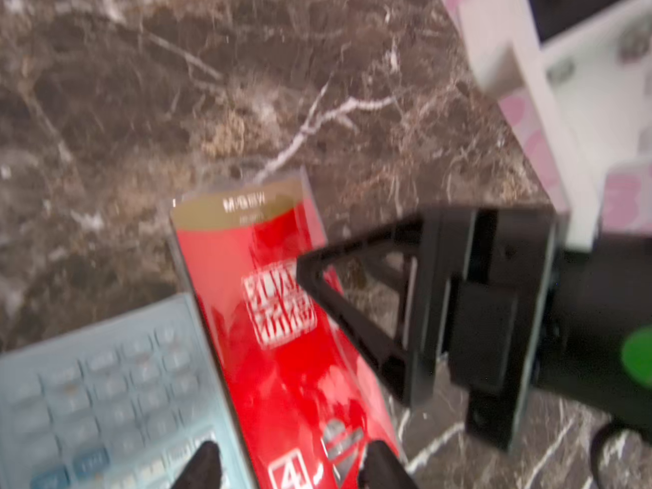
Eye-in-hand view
Question: Suppose a haze effect is added that grows stronger toward the top of the picture; which of the pale blue calculator near [109, 409] or the red flat packet near [265, 305] looks hazier?
Answer: the red flat packet

Question: After turning the image 90 degrees counterclockwise, is the pale blue calculator near [109, 409] below or above the red flat packet near [265, 305]?
Answer: below

Question: After trading the spots of the red flat packet near [265, 305] and the pale blue calculator near [109, 409], which way would the red flat packet near [265, 305] have moved in the picture, right or left?
Answer: left

Question: Sweeping upward from the bottom border of the picture, would the red flat packet near [265, 305] be reached after the pale blue calculator near [109, 409]?
Answer: yes

